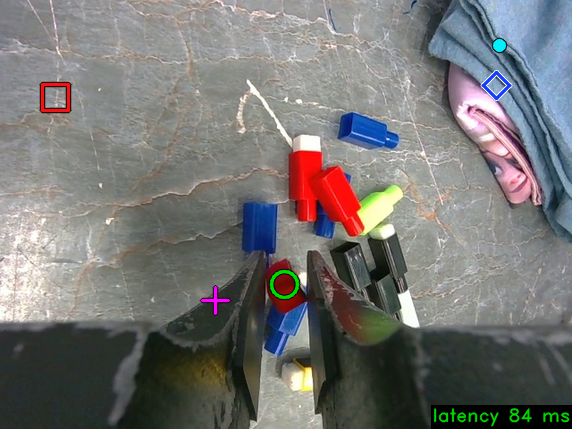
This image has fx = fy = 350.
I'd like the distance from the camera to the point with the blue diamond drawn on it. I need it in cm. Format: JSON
{"estimate_cm": 20.0}

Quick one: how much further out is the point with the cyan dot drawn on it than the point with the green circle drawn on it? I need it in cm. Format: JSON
{"estimate_cm": 4.7}

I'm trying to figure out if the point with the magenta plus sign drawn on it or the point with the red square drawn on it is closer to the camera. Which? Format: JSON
{"estimate": "point with the magenta plus sign drawn on it"}

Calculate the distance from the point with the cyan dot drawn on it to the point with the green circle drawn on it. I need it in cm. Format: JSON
{"estimate_cm": 17.2}

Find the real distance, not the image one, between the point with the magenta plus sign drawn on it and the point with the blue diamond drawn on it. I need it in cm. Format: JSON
{"estimate_cm": 20.1}

